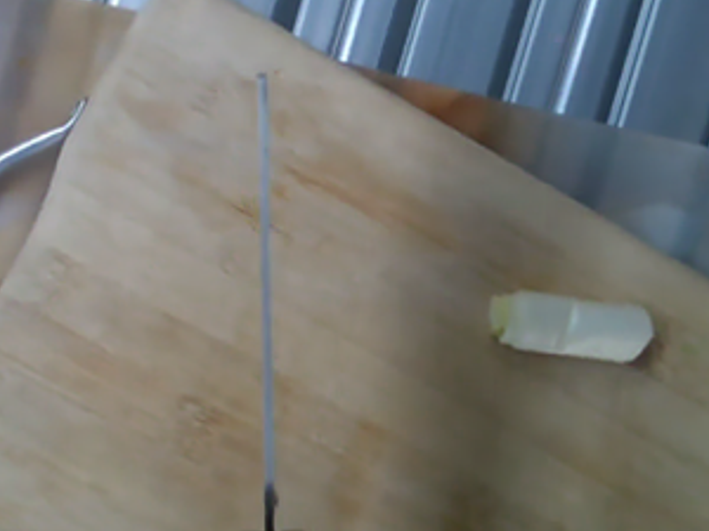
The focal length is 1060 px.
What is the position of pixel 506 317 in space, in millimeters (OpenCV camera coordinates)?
(51, 17, 360)

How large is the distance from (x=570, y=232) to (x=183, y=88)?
13.8 centimetres

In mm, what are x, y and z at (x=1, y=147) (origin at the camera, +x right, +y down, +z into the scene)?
(-116, -39, 345)

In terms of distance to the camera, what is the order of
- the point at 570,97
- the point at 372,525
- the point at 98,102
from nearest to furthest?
the point at 98,102
the point at 372,525
the point at 570,97

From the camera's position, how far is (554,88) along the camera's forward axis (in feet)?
1.250

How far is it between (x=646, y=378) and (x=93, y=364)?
18.6 centimetres

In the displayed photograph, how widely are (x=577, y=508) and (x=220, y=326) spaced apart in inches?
5.36

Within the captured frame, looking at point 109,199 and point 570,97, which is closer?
point 109,199

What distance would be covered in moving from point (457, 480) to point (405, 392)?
0.113ft

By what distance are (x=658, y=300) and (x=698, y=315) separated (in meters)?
0.015

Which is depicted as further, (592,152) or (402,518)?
(592,152)

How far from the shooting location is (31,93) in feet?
1.136

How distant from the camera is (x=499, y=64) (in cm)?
37.7

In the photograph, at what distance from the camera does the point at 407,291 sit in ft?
1.162

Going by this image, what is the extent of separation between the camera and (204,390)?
13.50 inches

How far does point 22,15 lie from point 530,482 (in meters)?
0.230

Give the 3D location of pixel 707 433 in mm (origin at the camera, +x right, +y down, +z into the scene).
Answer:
(121, 57, 375)

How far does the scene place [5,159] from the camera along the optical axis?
338 millimetres

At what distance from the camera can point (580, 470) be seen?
0.367m

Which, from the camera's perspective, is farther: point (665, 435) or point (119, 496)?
point (665, 435)

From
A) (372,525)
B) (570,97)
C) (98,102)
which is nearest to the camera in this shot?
(98,102)

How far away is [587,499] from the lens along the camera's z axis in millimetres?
368

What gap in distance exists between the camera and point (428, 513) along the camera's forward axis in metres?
0.359
